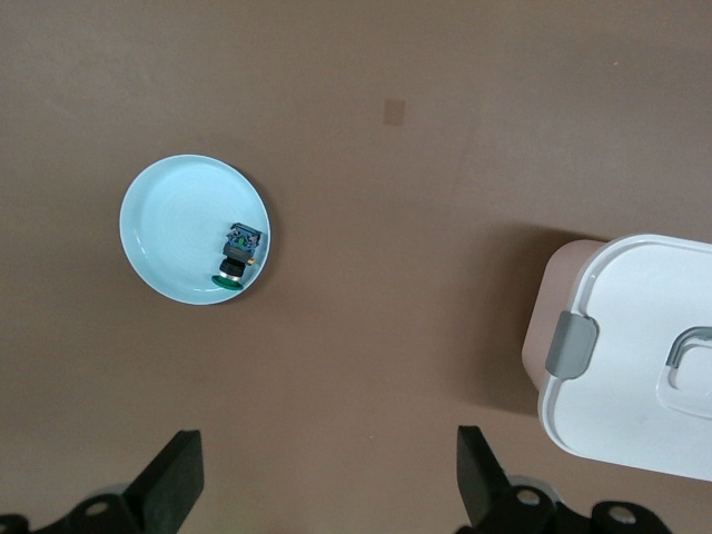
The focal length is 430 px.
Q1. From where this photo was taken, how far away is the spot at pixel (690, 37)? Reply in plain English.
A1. From where the picture was taken, the spot at pixel (690, 37) is about 19.4 inches away.

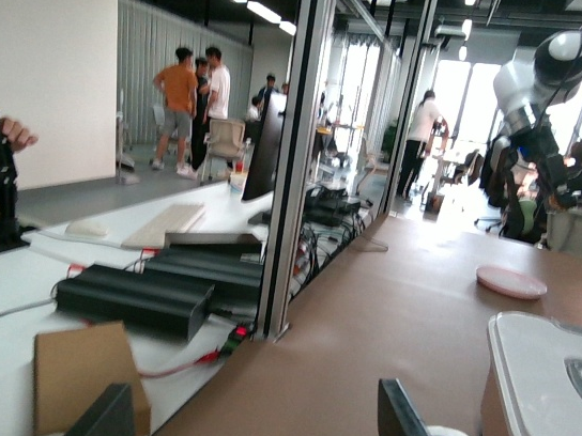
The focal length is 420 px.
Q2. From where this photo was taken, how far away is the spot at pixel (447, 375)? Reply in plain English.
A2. From where the picture was taken, the spot at pixel (447, 375) is about 27.5 inches away.

